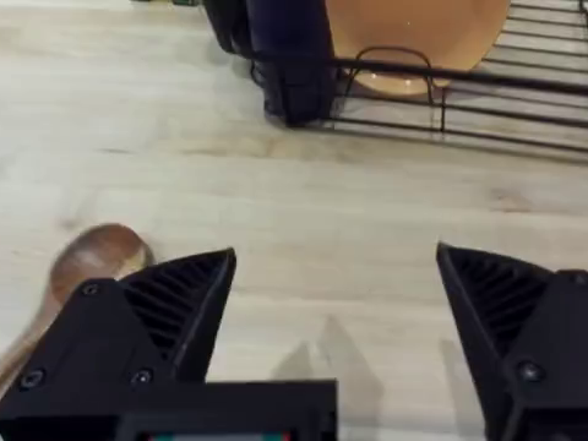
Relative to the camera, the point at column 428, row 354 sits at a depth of 12.6 inches.
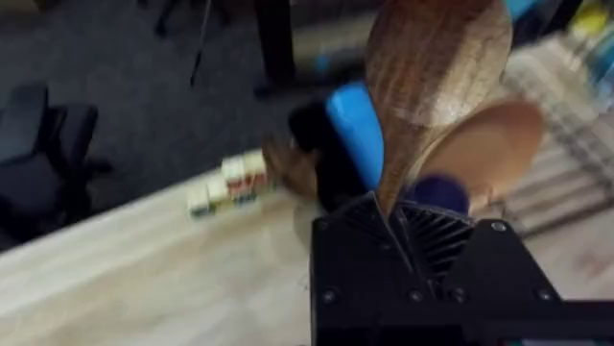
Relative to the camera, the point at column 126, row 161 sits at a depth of 64.5 inches.
